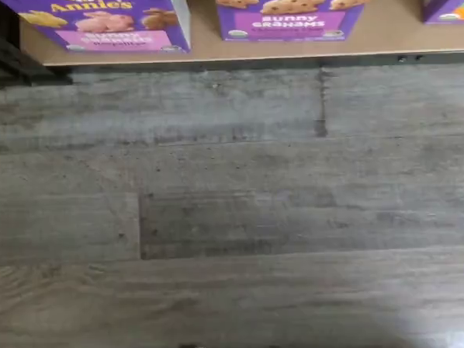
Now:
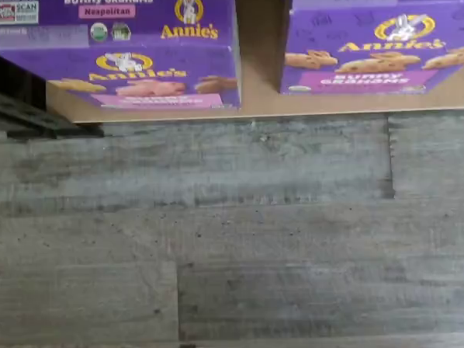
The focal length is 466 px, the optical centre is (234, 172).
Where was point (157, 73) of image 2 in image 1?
[106, 4]
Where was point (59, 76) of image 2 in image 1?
[27, 9]
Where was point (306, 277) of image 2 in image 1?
[251, 204]
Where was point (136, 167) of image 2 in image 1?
[102, 110]
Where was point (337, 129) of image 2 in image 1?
[279, 77]
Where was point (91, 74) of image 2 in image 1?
[52, 5]
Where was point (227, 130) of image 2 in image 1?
[183, 78]
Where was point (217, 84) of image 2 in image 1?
[160, 18]
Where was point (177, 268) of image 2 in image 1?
[139, 198]
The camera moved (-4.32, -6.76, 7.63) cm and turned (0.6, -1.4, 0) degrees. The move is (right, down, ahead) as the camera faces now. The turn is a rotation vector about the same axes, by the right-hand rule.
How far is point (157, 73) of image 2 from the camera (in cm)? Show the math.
In image 1: (106, 4)
Lens distortion: small
Corrected for the turn = (106, 4) rotated by (-0.6, 1.4, 0) degrees = (119, 11)
Disparity in y = 11 − 73 = -62 px
Pixels from centre = 11 − 172 = -161 px
Depth = (focal length × move down − pixels from centre × move ahead) / disparity = (466 × (-6.76) − (-161) × 7.63) / (-62) = (-3150.16 − (-1228.43)) / (-62) = -1921.73 / (-62) = 31.0 cm
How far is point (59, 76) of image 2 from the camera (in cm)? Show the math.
In image 1: (27, 9)
Lens distortion: small
Corrected for the turn = (27, 9) rotated by (-0.6, 1.4, 0) degrees = (41, 16)
Disparity in y = 16 − 76 = -60 px
Pixels from centre = 16 − 172 = -156 px
Depth = (focal length × move down − pixels from centre × move ahead) / disparity = (466 × (-6.76) − (-156) × 7.63) / (-60) = (-3150.16 − (-1190.28)) / (-60) = -1959.88 / (-60) = 32.7 cm
